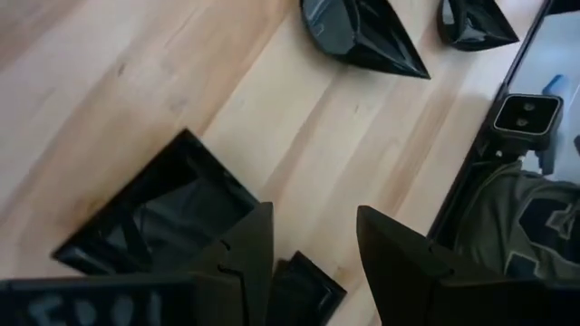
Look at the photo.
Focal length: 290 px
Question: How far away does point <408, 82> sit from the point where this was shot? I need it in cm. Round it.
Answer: ~21 cm

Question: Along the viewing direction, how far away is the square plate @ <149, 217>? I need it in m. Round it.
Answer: ~0.12 m

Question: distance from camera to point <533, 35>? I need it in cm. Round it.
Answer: ~33 cm

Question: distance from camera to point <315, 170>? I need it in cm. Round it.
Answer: ~18 cm

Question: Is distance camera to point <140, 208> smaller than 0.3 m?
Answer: yes

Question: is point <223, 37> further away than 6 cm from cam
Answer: yes

